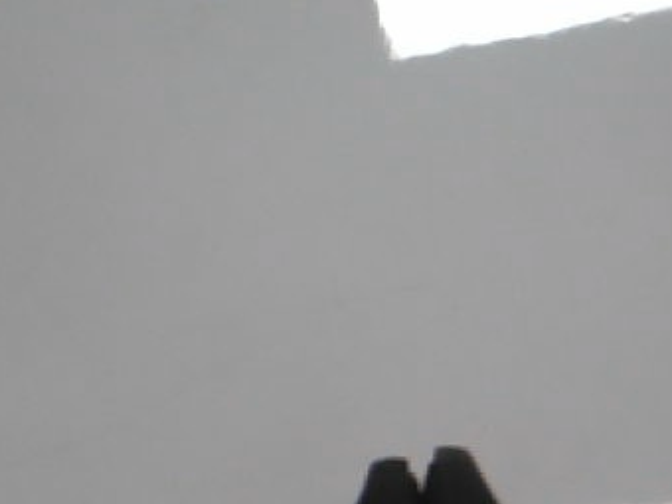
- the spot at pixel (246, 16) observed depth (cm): 36
